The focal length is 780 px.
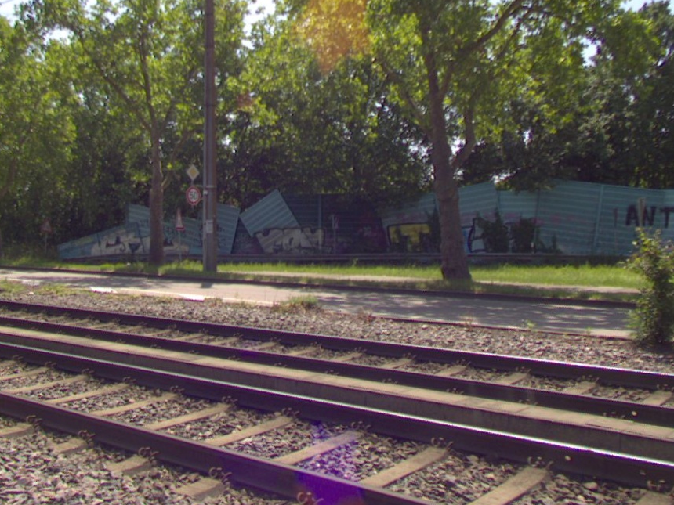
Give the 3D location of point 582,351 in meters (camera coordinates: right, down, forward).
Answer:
(2.90, 1.15, 9.87)

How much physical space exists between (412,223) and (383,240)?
1.94 meters

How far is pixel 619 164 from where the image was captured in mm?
46238

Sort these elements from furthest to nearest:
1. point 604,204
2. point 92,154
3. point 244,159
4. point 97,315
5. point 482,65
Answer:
point 92,154 > point 244,159 > point 604,204 > point 482,65 > point 97,315

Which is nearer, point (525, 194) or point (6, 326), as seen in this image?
point (6, 326)

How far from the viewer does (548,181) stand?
4375 cm

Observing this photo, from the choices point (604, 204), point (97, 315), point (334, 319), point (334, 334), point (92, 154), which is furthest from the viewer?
point (92, 154)

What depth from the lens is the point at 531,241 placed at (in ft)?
145

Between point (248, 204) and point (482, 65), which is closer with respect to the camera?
point (482, 65)

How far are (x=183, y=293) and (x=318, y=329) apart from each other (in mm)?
10411

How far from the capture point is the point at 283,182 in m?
46.5

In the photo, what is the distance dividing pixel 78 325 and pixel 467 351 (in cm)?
650

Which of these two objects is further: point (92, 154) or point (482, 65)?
point (92, 154)

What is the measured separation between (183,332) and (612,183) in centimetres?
3847

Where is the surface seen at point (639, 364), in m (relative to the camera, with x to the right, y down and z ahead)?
(3.28, 1.19, 9.19)

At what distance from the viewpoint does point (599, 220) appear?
43.6 m

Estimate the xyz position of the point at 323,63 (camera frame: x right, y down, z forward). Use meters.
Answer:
(-0.45, -5.59, 23.66)

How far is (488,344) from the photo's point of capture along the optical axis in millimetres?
10491

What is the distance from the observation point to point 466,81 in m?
20.6

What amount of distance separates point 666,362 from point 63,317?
9.21 m

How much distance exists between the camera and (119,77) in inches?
1081

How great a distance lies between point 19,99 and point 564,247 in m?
29.0

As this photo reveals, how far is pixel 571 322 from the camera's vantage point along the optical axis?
14.8 m
